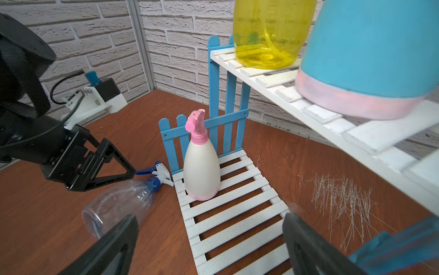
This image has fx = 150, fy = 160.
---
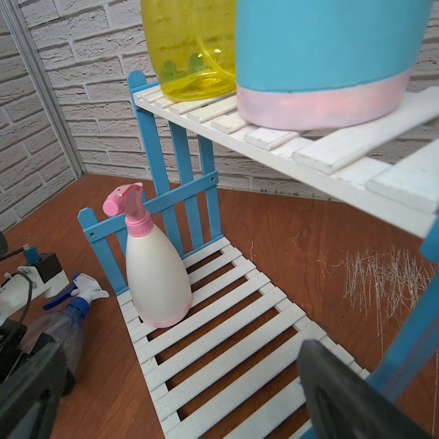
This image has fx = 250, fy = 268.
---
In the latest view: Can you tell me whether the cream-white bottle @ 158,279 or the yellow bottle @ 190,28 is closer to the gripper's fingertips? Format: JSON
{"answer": "yellow bottle"}
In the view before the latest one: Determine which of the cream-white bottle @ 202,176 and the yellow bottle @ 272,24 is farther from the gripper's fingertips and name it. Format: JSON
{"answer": "cream-white bottle"}
